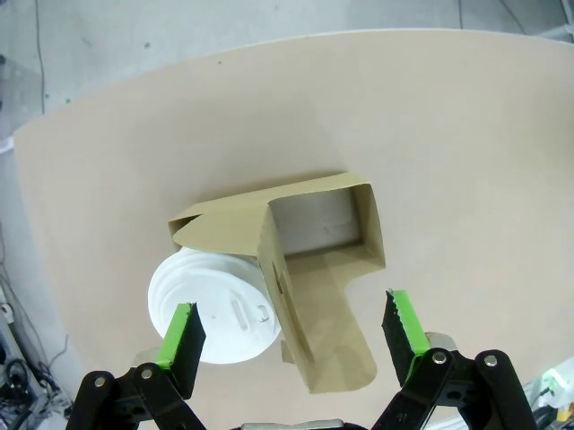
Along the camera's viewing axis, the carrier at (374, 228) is 31 cm out.
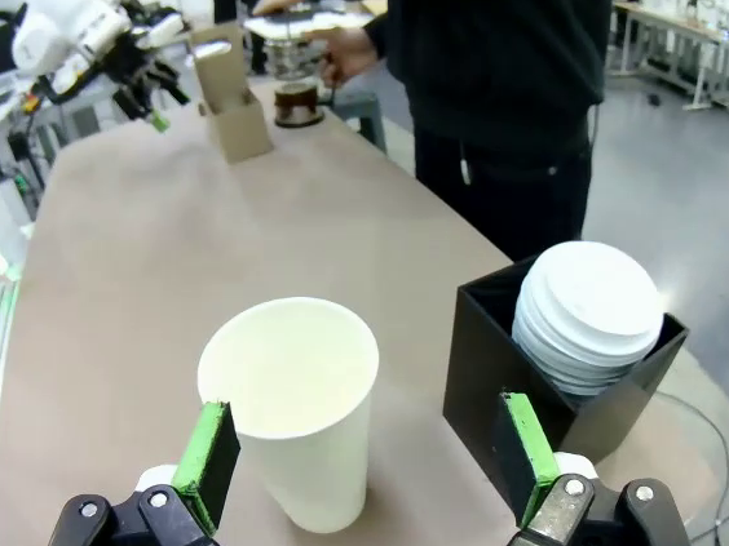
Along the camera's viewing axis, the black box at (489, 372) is 28 cm out.
